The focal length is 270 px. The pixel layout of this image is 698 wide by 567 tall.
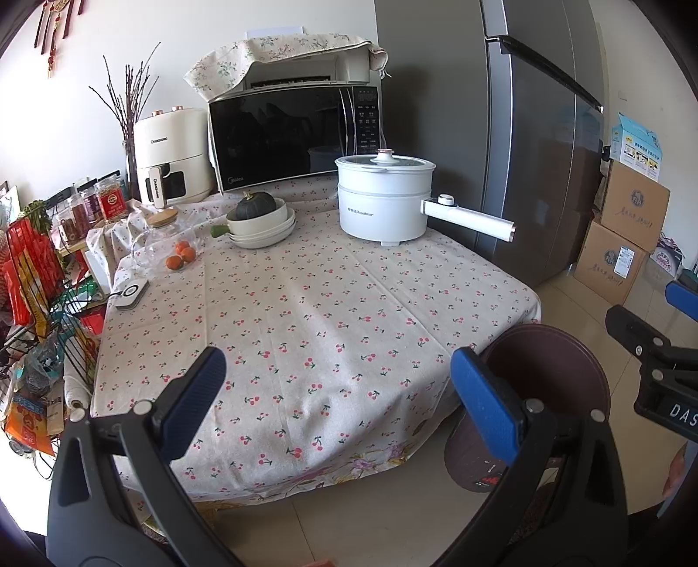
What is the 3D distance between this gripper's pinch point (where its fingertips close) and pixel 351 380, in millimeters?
187

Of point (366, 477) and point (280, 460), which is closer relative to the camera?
point (280, 460)

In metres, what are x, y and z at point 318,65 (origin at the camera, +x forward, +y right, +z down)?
(0.575, -0.053, -0.578)

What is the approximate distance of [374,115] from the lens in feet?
2.08

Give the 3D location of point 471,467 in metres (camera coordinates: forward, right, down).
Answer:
(0.335, 0.236, 0.340)

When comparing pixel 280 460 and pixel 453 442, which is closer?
pixel 280 460

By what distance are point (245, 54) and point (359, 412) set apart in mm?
697

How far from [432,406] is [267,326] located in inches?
10.85

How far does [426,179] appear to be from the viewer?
20.90 inches

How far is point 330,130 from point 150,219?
1.644 feet

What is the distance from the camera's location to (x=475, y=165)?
1.914 feet

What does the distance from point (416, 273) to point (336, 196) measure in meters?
0.40

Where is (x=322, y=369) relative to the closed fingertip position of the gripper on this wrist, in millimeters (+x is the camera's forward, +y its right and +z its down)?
(191, -18, 84)

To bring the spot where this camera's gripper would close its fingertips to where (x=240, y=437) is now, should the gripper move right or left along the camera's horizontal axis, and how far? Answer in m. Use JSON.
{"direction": "left", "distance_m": 0.105}

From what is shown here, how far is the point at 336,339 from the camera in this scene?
355 millimetres

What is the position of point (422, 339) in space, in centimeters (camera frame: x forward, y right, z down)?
(33.9, 11.3, 8.7)

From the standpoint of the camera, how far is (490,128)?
1.615 ft

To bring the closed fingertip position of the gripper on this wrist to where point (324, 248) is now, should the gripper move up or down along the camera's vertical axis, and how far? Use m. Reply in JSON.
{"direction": "up", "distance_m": 0.091}

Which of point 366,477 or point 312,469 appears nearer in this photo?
point 312,469

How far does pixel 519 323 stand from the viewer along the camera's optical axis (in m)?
0.38

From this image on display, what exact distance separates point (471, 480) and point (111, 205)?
1.15 m

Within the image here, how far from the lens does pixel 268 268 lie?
1.738ft

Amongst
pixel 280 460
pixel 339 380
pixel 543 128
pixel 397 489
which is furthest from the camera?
pixel 543 128

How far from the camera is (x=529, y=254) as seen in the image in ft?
2.25

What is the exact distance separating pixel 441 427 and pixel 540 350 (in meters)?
0.28

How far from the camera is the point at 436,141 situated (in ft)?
2.28

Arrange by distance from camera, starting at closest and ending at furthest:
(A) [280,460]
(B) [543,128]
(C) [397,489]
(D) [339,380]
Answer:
(A) [280,460] → (D) [339,380] → (C) [397,489] → (B) [543,128]
